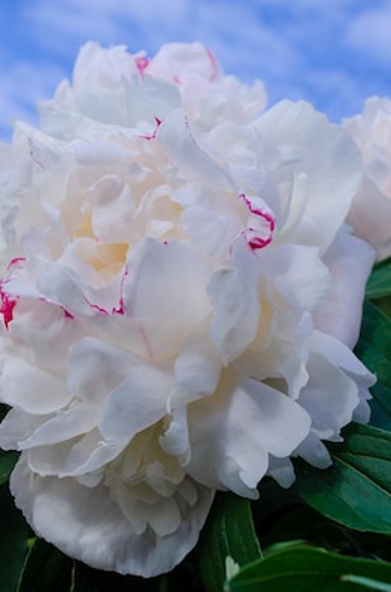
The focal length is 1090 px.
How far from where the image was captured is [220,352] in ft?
1.43

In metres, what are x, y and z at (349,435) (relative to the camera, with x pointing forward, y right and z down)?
(0.48, 0.07, 0.06)

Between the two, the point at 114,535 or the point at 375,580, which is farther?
the point at 114,535

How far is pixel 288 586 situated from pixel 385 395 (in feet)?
0.60

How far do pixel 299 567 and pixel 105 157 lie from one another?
194mm

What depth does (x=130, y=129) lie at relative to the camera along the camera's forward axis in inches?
19.3

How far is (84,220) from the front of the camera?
1.54 feet

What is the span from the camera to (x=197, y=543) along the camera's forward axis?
48 centimetres

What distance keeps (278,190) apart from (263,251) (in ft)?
0.11

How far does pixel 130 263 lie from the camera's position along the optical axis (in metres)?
0.43

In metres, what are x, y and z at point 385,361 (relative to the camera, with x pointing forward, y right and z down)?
(0.53, 0.09, 0.03)

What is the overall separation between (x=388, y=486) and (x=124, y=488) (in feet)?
0.36

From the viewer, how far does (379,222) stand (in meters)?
0.71

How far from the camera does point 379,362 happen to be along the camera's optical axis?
1.73ft

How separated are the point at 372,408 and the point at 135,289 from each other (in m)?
0.15

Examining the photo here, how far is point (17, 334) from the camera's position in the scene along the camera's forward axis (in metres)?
0.45

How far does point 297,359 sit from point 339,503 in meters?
0.06

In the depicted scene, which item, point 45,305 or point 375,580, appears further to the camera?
point 45,305

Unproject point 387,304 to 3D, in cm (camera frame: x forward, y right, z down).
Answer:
(69, 12, 1)

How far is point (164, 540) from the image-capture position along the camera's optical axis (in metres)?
0.46
